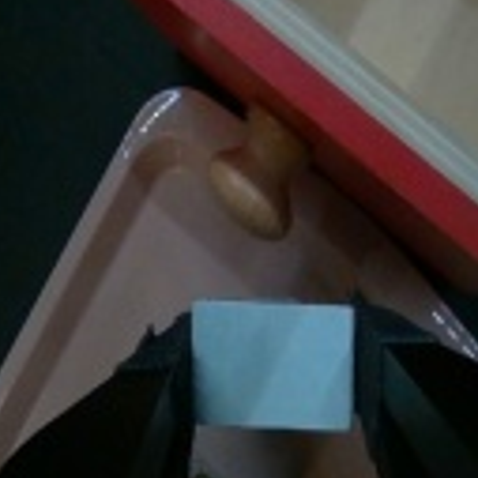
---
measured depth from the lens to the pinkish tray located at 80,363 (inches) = 7.8
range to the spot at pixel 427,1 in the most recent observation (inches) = 7.1
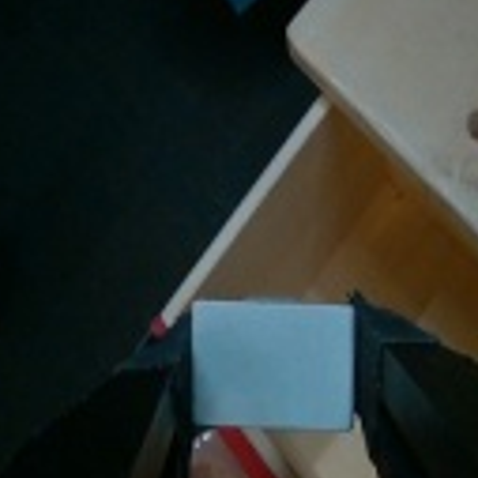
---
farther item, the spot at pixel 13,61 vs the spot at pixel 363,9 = spot at pixel 13,61
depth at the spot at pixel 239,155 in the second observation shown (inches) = 13.1
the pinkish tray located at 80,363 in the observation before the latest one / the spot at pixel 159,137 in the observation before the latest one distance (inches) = 2.5
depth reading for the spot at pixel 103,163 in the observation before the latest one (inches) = 8.0
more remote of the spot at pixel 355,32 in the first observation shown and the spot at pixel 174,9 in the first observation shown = spot at pixel 355,32 in the first observation shown
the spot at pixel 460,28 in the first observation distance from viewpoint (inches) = 7.0
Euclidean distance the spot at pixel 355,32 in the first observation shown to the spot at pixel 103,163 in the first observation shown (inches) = 3.5
